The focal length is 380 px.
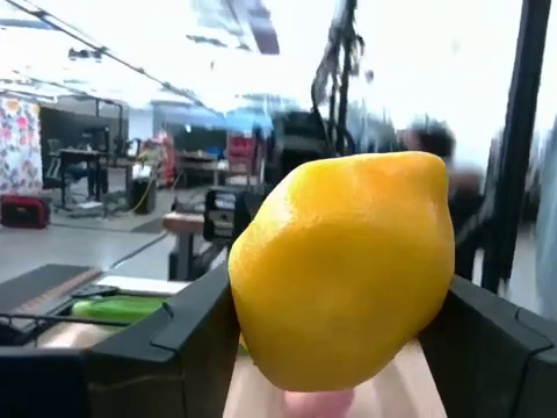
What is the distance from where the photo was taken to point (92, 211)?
203.78 inches

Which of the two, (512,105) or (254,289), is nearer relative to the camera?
(254,289)

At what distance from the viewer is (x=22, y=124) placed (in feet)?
16.190

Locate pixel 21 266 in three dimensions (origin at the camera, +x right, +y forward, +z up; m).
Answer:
(-2.191, 3.304, -0.493)

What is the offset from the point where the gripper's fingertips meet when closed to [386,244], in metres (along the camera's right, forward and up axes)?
(0.006, -0.033, 0.013)

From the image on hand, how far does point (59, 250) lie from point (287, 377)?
14.145 feet

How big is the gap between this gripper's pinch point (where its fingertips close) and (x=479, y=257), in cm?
63.3

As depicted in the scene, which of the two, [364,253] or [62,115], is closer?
[364,253]

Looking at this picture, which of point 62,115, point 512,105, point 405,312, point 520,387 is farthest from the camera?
point 62,115

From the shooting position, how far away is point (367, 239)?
0.076 meters

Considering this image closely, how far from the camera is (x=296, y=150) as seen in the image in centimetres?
37.8

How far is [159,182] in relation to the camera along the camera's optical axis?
538.9cm

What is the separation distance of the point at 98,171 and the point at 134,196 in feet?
1.884

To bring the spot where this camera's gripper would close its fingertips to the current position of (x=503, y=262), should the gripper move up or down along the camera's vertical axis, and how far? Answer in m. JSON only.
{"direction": "down", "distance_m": 0.073}

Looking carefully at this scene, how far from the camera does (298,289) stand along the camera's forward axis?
0.078m

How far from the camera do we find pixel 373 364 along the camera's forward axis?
0.270ft

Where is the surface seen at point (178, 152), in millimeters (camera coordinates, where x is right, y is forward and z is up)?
(-1398, 5358, 788)

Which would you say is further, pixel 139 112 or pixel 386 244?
pixel 139 112

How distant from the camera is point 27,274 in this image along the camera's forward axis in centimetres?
313.1

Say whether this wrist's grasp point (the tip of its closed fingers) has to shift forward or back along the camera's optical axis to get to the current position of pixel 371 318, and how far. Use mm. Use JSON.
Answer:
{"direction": "back", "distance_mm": 31}

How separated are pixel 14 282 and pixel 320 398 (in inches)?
128.48

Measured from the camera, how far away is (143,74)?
526.7 centimetres

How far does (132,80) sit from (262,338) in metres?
5.831

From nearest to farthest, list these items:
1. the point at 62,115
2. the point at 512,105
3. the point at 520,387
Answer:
the point at 520,387
the point at 512,105
the point at 62,115

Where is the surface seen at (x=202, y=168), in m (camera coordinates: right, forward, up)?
(-1.060, 5.368, 0.562)

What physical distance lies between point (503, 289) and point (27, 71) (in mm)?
6126

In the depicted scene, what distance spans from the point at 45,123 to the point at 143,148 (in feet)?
4.151
